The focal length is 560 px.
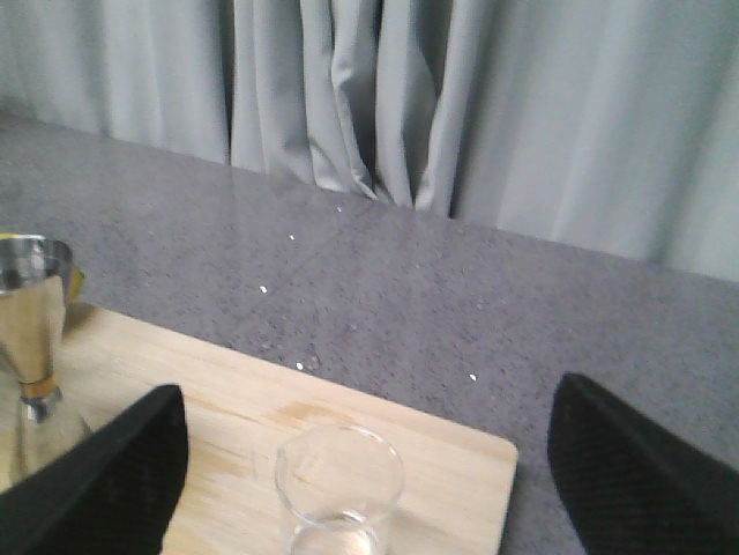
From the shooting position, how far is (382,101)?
0.583 m

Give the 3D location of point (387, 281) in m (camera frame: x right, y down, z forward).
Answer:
(0.012, 0.014, 0.493)

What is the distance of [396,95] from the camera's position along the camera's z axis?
1.865 feet

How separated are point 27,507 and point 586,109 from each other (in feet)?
1.802

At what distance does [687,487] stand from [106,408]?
1.010 feet

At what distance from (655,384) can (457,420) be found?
0.153m

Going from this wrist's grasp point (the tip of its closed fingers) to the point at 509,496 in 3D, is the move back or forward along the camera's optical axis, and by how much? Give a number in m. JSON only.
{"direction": "forward", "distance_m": 0.170}

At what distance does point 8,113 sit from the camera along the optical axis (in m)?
0.805

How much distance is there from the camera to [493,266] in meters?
0.532

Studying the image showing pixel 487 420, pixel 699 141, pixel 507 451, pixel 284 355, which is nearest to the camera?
pixel 507 451

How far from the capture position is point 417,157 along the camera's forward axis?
24.12 inches

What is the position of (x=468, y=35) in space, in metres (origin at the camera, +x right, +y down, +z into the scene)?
(0.087, -0.213, 0.528)

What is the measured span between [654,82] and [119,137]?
2.101 feet

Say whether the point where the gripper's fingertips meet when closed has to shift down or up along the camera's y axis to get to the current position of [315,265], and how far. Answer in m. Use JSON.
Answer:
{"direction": "up", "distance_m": 0.032}

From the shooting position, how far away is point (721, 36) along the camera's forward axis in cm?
47.6

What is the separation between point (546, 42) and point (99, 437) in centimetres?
55.7

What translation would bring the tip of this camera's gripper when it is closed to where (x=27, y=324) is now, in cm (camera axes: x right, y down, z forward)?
(-13.8, -0.8, 10.9)

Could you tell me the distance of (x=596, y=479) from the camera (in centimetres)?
9.9

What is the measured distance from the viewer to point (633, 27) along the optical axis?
0.484 meters

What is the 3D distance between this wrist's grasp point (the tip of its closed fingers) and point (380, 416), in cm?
21.6

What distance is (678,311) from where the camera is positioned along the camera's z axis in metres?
0.491

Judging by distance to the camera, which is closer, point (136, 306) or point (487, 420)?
point (487, 420)

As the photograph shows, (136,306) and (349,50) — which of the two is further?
(349,50)

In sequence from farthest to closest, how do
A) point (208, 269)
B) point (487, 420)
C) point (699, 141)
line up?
point (699, 141)
point (208, 269)
point (487, 420)

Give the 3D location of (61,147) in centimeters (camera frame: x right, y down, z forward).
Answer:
(-38.9, -14.6, 71.1)

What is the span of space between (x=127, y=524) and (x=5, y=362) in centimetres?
18.5

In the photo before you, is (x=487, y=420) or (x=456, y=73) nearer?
(x=487, y=420)
